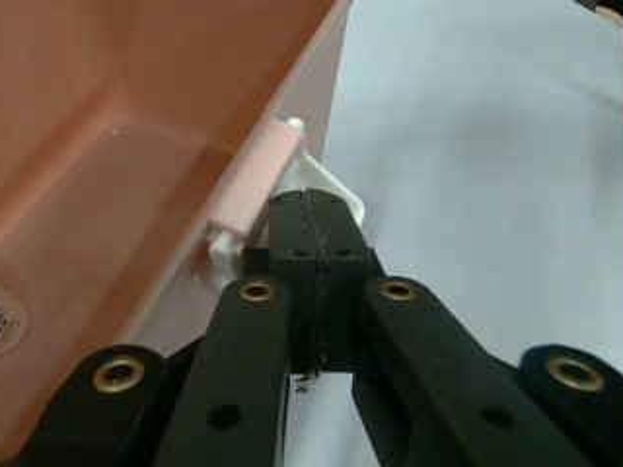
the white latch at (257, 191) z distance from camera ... 81 mm
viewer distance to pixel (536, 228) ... 248 mm
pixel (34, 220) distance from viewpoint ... 221 mm
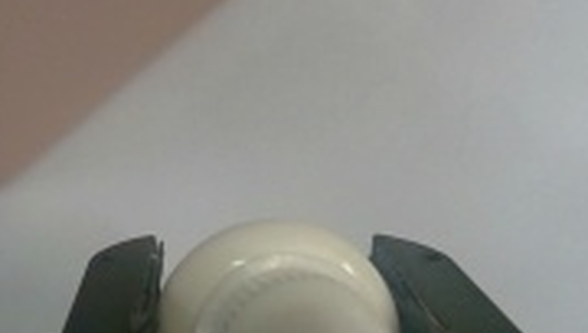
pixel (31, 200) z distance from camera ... 193 mm
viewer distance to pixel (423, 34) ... 221 mm
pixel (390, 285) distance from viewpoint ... 95 mm
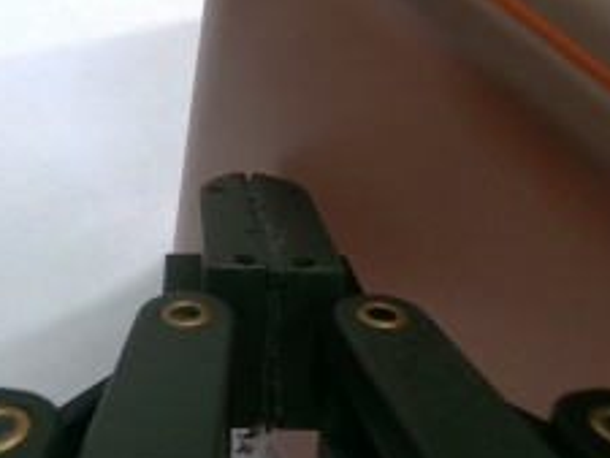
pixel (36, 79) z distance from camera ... 215 mm
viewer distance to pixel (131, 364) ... 64 mm
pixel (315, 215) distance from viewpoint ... 101 mm
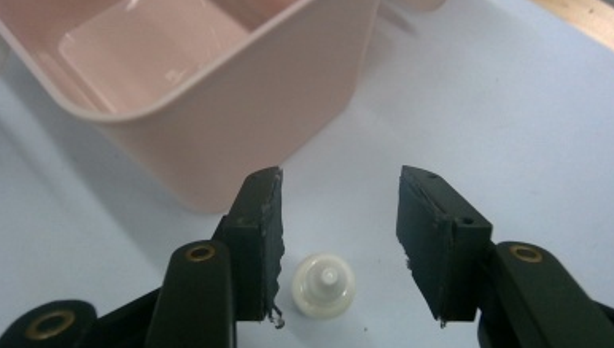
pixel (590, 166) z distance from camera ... 241 mm
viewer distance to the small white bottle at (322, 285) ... 206 mm
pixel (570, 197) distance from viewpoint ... 232 mm
